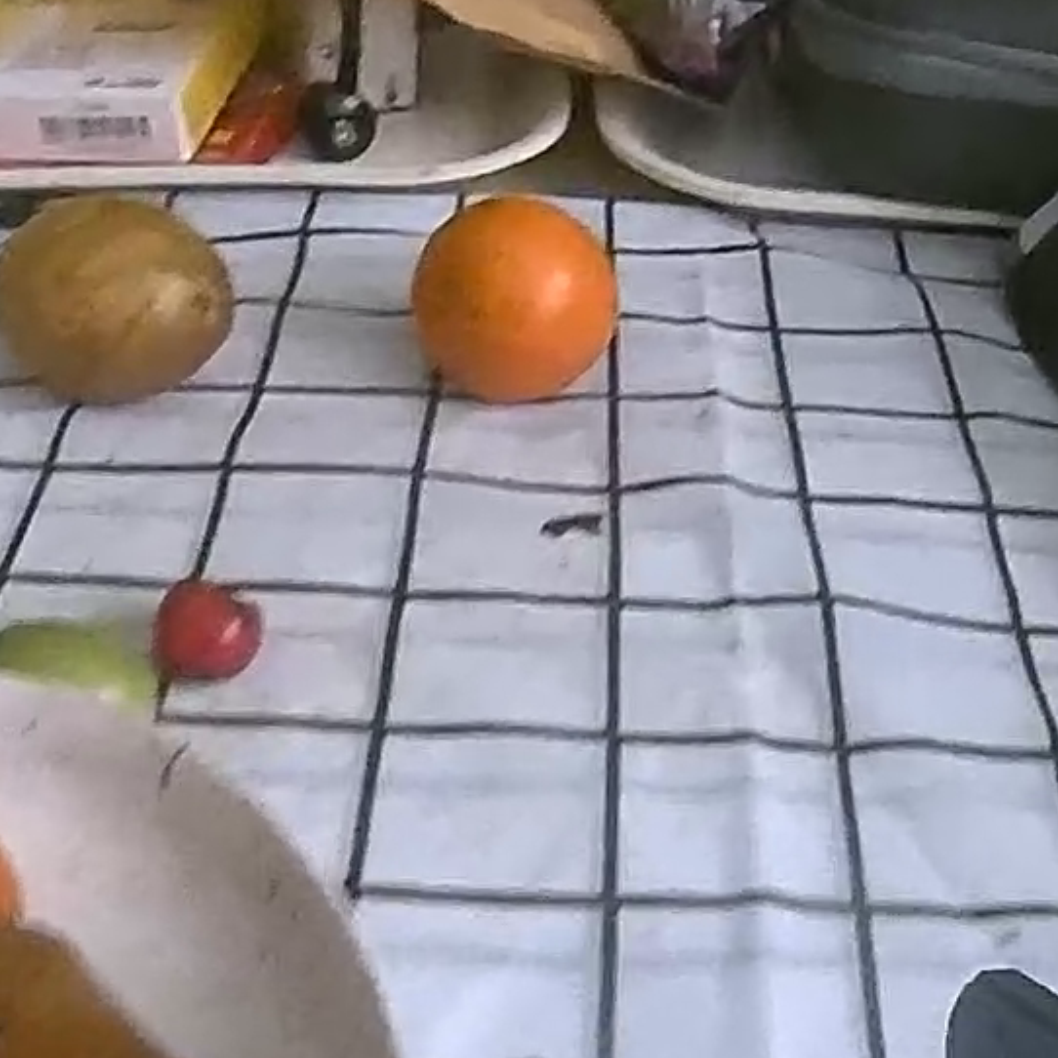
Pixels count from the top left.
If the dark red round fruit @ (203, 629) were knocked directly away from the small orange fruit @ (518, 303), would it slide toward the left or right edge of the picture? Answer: left
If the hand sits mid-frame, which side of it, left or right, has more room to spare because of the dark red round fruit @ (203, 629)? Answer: right
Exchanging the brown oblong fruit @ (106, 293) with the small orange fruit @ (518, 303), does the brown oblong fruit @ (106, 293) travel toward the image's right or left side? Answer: right
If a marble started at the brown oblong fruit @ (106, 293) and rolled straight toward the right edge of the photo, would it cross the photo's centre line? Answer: yes
